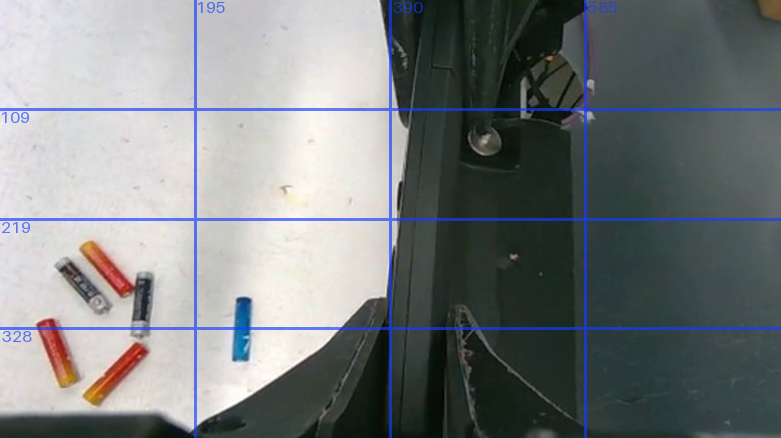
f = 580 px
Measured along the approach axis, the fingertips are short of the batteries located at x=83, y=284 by 12.9cm.
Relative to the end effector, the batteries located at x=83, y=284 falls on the left.
